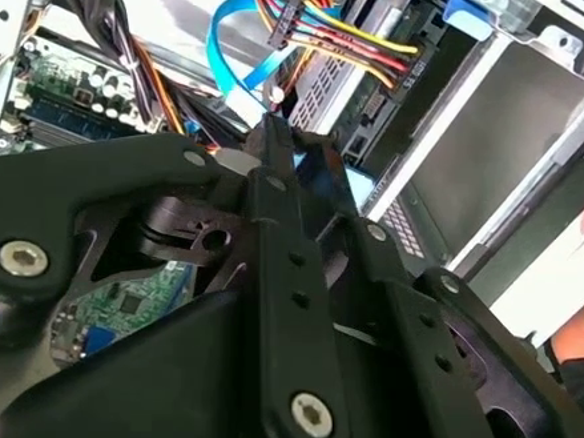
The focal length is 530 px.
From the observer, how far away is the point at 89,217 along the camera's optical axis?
84 millimetres

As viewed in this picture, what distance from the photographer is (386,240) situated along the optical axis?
0.127m

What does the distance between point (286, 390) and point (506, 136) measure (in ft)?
0.764

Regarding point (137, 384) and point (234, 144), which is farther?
point (234, 144)

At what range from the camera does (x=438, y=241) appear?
28.8cm

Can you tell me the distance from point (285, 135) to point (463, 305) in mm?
67

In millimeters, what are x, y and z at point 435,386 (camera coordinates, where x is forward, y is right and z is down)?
(81, 21, 25)

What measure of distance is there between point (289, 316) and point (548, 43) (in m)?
0.165

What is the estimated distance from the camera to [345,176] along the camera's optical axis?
0.148 meters

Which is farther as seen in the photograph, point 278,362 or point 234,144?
point 234,144

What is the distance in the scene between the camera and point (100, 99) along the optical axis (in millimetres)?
325

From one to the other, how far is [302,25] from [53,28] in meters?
0.200

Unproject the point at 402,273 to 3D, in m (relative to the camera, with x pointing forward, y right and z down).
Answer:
(0.117, 0.024, 0.012)

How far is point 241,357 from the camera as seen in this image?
0.253ft

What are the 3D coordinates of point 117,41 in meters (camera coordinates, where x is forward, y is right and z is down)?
(0.253, -0.087, -0.088)

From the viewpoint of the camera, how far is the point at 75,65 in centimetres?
31.6

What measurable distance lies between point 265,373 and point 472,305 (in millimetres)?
68

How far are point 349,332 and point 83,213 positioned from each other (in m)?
0.051

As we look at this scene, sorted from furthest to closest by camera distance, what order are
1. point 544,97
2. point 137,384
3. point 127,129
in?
point 127,129, point 544,97, point 137,384

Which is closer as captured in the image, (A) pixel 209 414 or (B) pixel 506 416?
(A) pixel 209 414

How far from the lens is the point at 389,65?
0.619 ft

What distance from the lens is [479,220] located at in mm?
263

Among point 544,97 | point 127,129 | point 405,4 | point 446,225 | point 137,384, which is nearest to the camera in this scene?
point 137,384
